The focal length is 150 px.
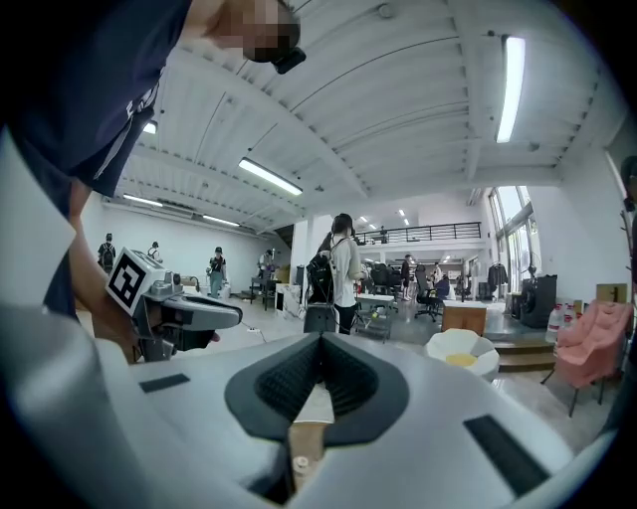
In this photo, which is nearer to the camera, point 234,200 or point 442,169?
point 442,169

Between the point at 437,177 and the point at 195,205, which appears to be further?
the point at 195,205

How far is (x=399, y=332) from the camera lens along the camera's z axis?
235.8 centimetres

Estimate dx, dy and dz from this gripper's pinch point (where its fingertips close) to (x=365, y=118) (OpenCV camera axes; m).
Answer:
(0.541, -1.698, 1.281)

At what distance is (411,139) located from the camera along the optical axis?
5.083 feet

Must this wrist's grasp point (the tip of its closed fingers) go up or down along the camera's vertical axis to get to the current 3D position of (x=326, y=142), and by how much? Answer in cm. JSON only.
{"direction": "up", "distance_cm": 166.0}

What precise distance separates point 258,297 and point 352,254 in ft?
16.401

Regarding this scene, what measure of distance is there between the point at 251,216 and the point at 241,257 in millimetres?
1980

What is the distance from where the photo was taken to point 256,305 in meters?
4.322

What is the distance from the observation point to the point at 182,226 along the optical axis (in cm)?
396.3

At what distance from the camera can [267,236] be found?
5880 millimetres

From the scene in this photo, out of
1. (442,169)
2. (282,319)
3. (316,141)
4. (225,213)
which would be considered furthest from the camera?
(225,213)

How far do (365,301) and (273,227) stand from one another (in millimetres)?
3892

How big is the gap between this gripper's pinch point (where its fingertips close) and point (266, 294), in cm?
464.8

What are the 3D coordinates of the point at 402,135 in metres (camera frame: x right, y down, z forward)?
(1.073, -1.590, 1.523)

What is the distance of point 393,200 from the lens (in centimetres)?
269.6

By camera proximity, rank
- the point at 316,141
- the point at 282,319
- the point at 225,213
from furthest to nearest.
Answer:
the point at 225,213 → the point at 282,319 → the point at 316,141

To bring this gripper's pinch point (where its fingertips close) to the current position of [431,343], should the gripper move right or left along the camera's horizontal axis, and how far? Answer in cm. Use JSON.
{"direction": "right", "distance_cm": 139.2}

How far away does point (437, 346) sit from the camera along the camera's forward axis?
1414 mm

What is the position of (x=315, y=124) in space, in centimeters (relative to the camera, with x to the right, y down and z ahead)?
(-7.6, -165.6, 153.7)

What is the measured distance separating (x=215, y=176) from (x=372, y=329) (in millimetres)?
4176

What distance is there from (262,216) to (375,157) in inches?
154.48

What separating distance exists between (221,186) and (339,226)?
10.558 ft

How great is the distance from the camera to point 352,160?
7.074 feet

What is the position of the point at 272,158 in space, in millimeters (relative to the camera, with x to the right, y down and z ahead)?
(-806, -1614, 2166)

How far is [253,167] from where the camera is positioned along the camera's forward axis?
1.939 meters

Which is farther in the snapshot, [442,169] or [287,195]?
[287,195]
